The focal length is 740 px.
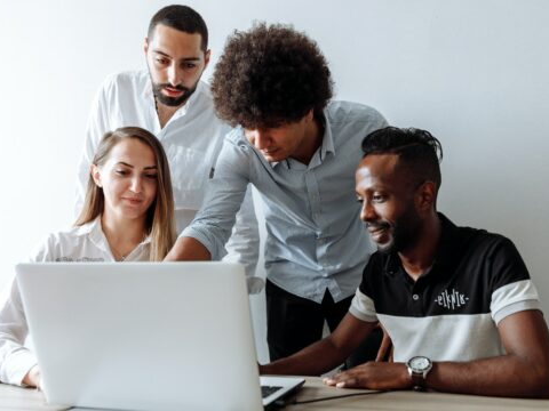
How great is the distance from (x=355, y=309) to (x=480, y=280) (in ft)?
1.11

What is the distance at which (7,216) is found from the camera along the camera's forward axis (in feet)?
9.71

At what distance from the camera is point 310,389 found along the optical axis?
1.46 meters

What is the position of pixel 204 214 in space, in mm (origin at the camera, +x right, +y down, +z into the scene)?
(-187, 23, 1985)

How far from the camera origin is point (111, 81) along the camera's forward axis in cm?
240

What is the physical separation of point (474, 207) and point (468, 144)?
0.19m

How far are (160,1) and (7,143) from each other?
2.78 ft

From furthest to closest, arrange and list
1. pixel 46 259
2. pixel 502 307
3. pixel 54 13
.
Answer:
1. pixel 54 13
2. pixel 46 259
3. pixel 502 307

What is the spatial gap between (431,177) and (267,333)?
0.91 metres

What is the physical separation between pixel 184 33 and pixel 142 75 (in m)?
0.30

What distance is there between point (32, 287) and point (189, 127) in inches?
43.8

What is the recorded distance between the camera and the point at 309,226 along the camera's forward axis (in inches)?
83.1

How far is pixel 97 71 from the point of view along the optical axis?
2.79 meters

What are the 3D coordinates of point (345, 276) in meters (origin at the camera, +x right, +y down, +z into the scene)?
(0.21, 0.21, 2.13)

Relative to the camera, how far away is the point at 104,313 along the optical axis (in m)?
1.22

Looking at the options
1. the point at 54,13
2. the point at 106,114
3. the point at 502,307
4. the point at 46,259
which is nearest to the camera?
the point at 502,307

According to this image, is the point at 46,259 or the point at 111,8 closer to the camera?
the point at 46,259

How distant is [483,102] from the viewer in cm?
214

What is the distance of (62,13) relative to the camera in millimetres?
2845

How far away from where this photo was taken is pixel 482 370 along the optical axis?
1.37m

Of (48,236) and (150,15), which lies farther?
(150,15)

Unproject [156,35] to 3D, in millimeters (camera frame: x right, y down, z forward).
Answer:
(-346, -497, 2191)

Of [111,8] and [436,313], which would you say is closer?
[436,313]
